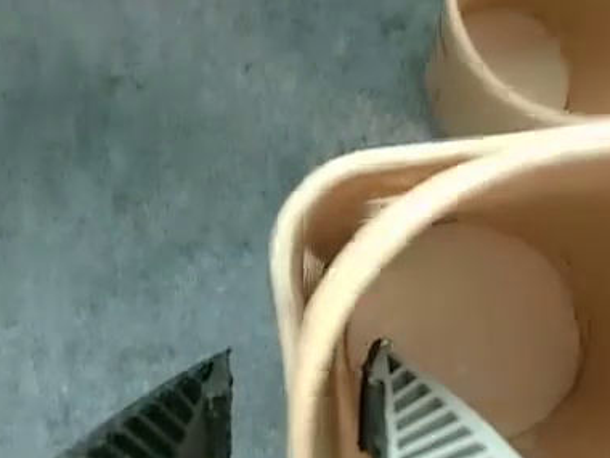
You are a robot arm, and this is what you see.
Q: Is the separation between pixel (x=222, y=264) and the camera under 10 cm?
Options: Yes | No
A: No
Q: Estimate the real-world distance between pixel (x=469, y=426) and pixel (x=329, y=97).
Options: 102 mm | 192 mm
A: 192 mm
